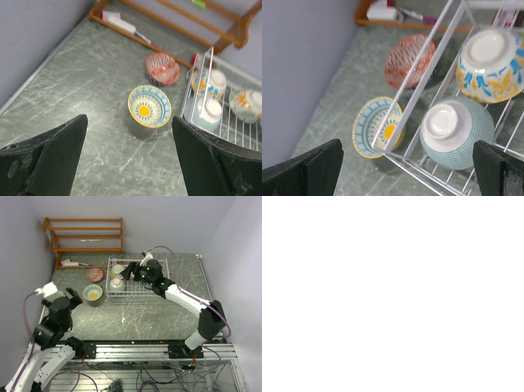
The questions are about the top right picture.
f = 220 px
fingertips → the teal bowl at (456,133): 5.7 in
